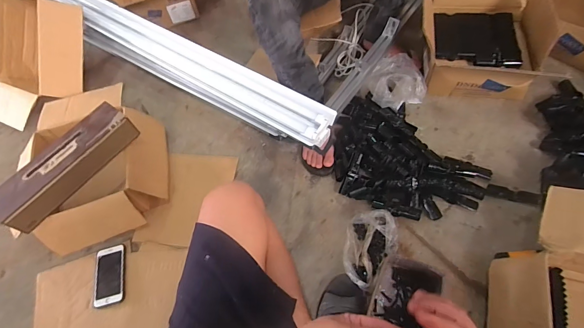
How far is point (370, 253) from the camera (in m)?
0.801
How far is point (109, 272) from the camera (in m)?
0.881
